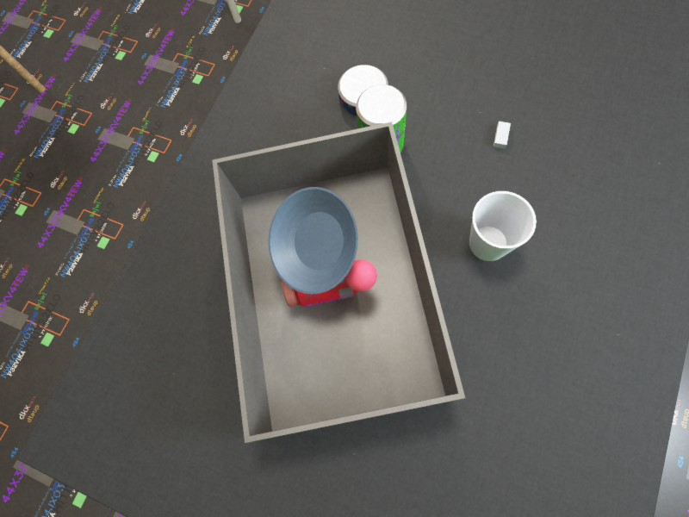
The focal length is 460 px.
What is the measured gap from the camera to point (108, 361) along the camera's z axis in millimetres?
698

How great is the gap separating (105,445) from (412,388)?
447mm

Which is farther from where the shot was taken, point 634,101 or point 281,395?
point 634,101

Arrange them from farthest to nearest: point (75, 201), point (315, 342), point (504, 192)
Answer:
point (75, 201) → point (315, 342) → point (504, 192)

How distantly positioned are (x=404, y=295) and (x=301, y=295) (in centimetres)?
15.8

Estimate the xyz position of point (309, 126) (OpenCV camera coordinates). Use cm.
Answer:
(-6.0, -22.9, 79.7)

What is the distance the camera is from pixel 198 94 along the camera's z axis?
172.1 centimetres

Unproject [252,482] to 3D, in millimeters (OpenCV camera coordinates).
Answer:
(-126, 306, 630)

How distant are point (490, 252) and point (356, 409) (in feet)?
0.95

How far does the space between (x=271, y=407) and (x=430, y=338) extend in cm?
24.8

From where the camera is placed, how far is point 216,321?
0.70 meters

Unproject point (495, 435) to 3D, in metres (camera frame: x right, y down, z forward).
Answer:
(0.205, 0.240, 0.624)

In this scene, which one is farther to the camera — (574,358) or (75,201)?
(75,201)

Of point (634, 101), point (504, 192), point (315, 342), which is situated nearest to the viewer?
point (504, 192)

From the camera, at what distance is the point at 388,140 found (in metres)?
0.68

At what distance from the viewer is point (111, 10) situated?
1.88 metres

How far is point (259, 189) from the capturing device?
744mm

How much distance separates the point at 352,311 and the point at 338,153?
0.24 meters

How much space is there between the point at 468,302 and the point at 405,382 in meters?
0.15

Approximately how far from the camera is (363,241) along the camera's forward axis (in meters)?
0.72

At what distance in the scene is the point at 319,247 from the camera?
24.51 inches

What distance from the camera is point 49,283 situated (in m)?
1.53
